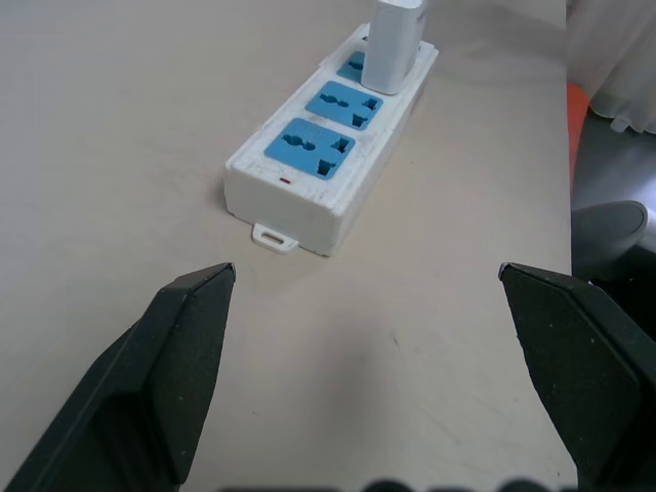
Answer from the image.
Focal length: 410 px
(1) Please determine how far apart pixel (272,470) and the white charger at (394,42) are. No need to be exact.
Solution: 19 centimeters
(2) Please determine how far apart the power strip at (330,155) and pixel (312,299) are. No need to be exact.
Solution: 6 centimeters
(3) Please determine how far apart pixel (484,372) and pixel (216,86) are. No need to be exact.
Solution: 22 centimeters
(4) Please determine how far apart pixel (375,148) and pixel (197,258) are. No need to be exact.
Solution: 10 centimeters
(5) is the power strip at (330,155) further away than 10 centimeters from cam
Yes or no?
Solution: yes
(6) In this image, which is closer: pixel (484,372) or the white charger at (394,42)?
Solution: pixel (484,372)
